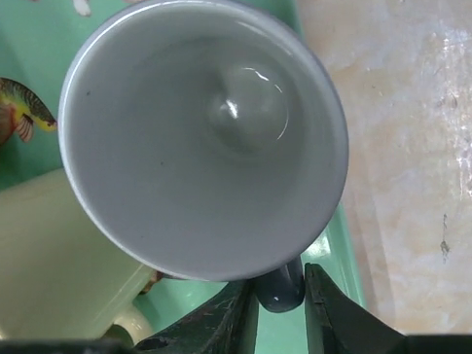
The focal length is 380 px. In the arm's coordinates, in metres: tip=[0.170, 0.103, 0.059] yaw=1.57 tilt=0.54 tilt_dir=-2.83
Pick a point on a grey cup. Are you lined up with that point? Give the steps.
Grey cup: at (202, 128)
Going straight down, the gripper lands at: (283, 275)
Gap right in the picture ~ -0.027 m
Gap up in the picture ~ 0.056 m
Picture right, in the arm's axes = (cos(yaw), sin(yaw)) = (cos(1.57), sin(1.57)) = (0.001, 1.000)
Picture up, in the arm's axes = (-sin(yaw), cos(yaw)) = (-1.000, 0.001)
Move = gap right * picture right + gap up * picture up = -0.027 * (0.001, 1.000) + 0.056 * (-1.000, 0.001) = (-0.056, -0.027) m
Goal = tip + move = (0.170, 0.103) + (-0.056, -0.027) = (0.114, 0.076) m
Length of the move = sqrt((-0.056)**2 + (-0.027)**2) = 0.062 m
Lined up (within 0.02 m)? 0.062 >= 0.02, so no
